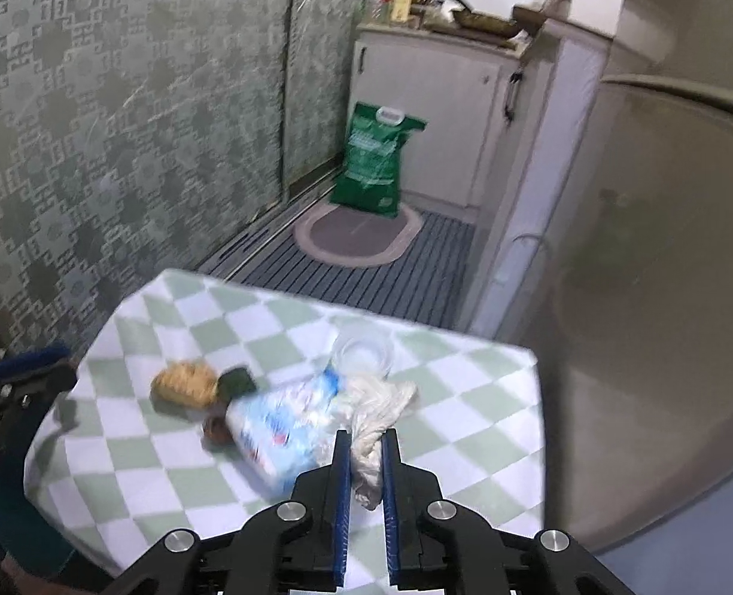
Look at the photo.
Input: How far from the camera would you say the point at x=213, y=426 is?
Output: 19.0 cm
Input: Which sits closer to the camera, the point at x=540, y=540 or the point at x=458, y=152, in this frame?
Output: the point at x=540, y=540
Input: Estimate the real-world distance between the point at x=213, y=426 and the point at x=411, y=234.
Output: 120.3 cm
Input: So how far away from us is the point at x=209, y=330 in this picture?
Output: 25.6 cm
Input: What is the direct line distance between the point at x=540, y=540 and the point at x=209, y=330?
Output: 25.2 cm
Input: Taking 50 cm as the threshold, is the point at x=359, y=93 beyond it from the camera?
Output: yes
